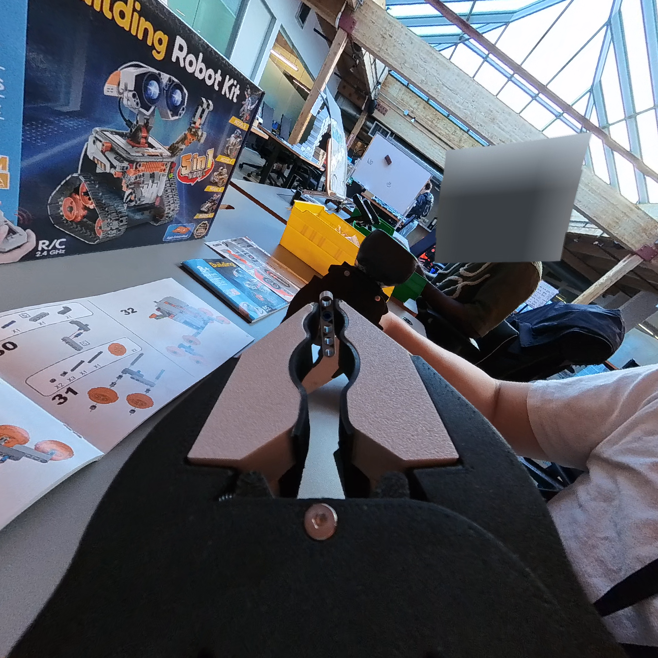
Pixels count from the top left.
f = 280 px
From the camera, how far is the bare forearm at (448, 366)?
Depth: 37.8 centimetres.

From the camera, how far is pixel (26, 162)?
Depth: 19.6 centimetres.

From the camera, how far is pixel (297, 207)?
Depth: 61.9 centimetres.

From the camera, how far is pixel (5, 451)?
Depth: 13.7 centimetres.

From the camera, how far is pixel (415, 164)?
Depth: 352.8 centimetres.

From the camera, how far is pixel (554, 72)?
Depth: 481.9 centimetres.

